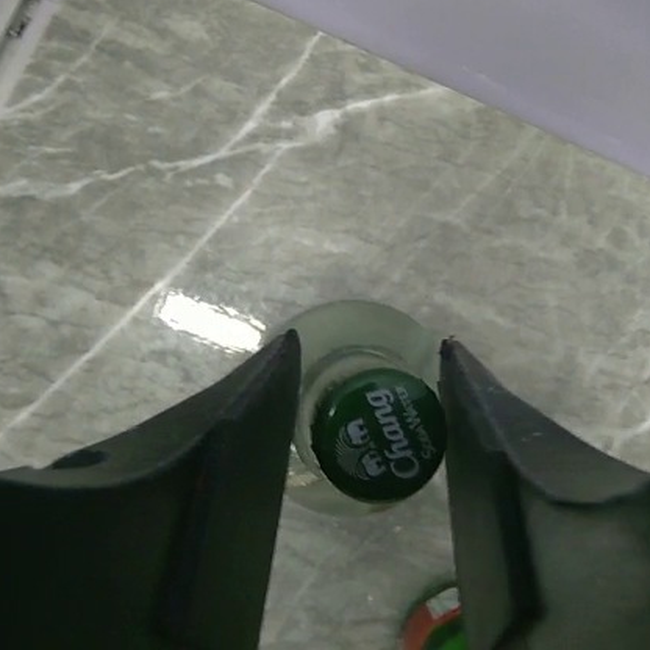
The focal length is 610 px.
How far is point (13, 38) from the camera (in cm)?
28.5
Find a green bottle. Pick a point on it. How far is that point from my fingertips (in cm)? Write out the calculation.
Where the fingertips would meet: pixel (368, 351), depth ≈ 14.9 cm
Green bottle: pixel (369, 446), depth ≈ 12.0 cm
Forward = object depth − fingertip depth = 12.0 − 14.9 = -2.9 cm
Right of the fingertips ≈ 0.1 cm
Down from the fingertips ≈ 1.5 cm
Distance = √(forward² + right² + down²) = √((-2.9)² + 0.1² + 1.5²) = 3.3 cm
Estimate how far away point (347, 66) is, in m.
0.30
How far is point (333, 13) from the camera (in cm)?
30.2
